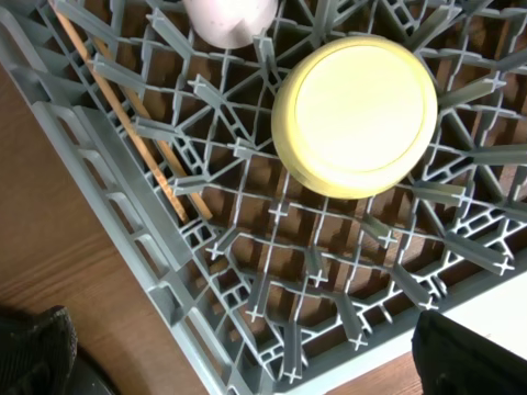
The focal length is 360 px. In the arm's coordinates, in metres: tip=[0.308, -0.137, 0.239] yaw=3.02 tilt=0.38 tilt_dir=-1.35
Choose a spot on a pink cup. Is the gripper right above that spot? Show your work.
Pink cup: pixel (228, 21)
Where the gripper would land: (276, 217)
Gap right in the image: about -0.035 m
Gap up in the image: about 0.152 m
Image right, in the arm's axes = (cos(yaw), sin(yaw)) = (cos(3.02), sin(3.02)) = (-0.993, 0.121)
Image up, in the arm's axes = (-sin(yaw), cos(yaw)) = (-0.121, -0.993)
Move = gap right * image right + gap up * image up = -0.035 * (-0.993, 0.121) + 0.152 * (-0.121, -0.993) = (0.016, -0.155) m
Goal = tip + move = (0.308, -0.137) + (0.016, -0.155) = (0.324, -0.292) m
Length of the move = sqrt(0.016^2 + (-0.155)^2) = 0.156 m
Lined up (within 0.02 m)? 0.156 >= 0.02, so no
